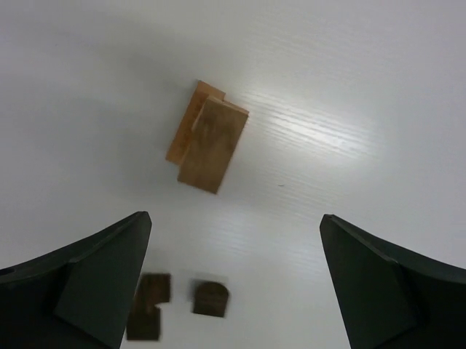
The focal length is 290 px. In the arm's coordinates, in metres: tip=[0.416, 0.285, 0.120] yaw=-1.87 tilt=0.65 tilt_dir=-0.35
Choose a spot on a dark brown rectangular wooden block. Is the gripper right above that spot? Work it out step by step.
Dark brown rectangular wooden block: at (219, 126)
Going straight down, the gripper lands at: (229, 174)
Error right in the picture ≈ -0.007 m
Error up in the picture ≈ 0.046 m
Picture right, in the arm's axes = (cos(yaw), sin(yaw)) = (cos(-1.87), sin(-1.87)) = (-0.295, -0.956)
Picture up, in the arm's axes = (-sin(yaw), cos(yaw)) = (0.956, -0.295)
Move = error right × picture right + error up × picture up = -0.007 × (-0.295, -0.956) + 0.046 × (0.956, -0.295) = (0.046, -0.007) m
New position = tip + move = (0.416, 0.285) + (0.046, -0.007) = (0.462, 0.278) m
Length of the move = √(0.046² + (-0.007)²) = 0.047 m
Lined up (within 0.02 m)? 0.047 ≥ 0.02, so no
